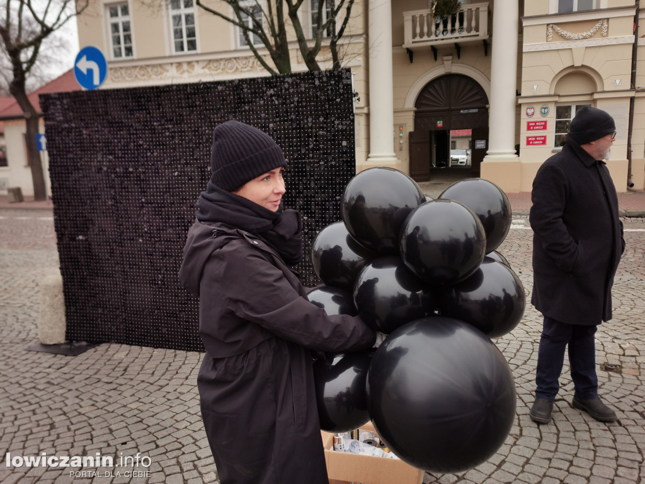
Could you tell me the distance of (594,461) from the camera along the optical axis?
2.90 meters

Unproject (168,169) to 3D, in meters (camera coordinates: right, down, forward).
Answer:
(-1.45, -0.68, 4.63)

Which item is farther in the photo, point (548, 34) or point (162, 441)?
point (548, 34)

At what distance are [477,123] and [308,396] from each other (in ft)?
64.8

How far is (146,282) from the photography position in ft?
15.9

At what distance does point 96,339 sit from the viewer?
17.0 feet

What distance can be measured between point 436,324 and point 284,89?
2.98 meters

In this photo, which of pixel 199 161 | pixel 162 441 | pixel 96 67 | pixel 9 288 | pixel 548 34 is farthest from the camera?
pixel 548 34

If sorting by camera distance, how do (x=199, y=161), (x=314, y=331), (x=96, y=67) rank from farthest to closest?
(x=96, y=67) → (x=199, y=161) → (x=314, y=331)

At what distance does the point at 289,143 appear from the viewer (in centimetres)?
418

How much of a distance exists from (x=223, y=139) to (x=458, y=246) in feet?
3.04

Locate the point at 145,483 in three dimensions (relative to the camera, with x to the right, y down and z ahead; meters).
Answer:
(-1.07, 1.45, 2.96)

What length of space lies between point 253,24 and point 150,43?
502 centimetres

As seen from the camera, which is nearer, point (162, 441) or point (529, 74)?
point (162, 441)

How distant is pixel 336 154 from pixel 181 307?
2137 mm

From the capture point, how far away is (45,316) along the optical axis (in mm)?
5172

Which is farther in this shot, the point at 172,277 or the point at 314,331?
the point at 172,277

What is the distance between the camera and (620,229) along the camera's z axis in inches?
126

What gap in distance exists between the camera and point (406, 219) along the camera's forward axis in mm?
1912

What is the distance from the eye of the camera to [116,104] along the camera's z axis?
183 inches

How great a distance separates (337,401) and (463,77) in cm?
1999

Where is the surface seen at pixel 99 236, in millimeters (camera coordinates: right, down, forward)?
(-2242, -60, 4945)

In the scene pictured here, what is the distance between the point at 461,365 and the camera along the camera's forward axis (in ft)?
5.11
